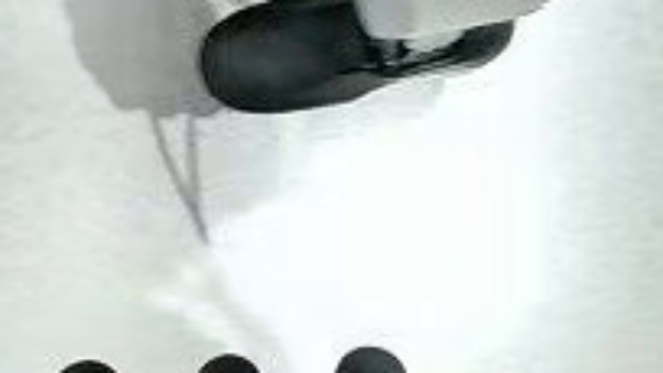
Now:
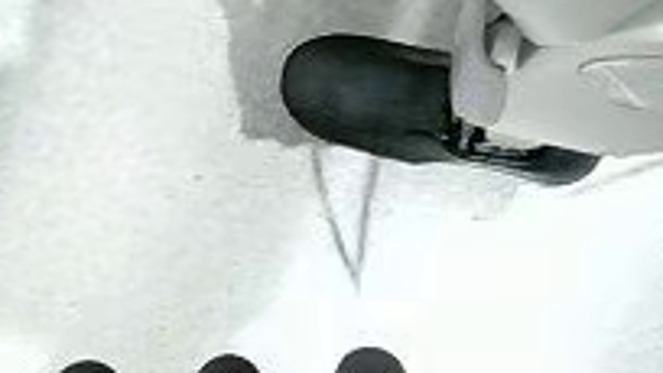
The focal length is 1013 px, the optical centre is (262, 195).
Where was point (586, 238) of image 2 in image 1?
[530, 95]
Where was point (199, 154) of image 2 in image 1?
[155, 178]
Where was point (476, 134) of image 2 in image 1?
[399, 48]
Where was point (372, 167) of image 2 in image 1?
[314, 117]
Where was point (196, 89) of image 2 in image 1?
[128, 120]
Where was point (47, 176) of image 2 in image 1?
[25, 261]
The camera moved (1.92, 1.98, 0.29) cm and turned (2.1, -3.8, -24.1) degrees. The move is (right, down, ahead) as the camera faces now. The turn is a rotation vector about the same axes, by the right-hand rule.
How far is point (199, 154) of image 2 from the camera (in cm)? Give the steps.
In image 1: (155, 178)
Lens distortion: small
Without the rotation = (155, 178) rotated by (-2.1, 3.8, 24.1) degrees = (229, 186)
Parallax in y = 186 − 154 = 32 px
Pixels from centre = 186 − 195 = -9 px
Depth = (focal length × move down − pixels from centre × move ahead) ÷ parallax = (1013 × 1.98 − (-9) × 0.29) ÷ 32 = (2005.74 − (-2.61)) ÷ 32 = 2008.35 ÷ 32 = 62.8 cm
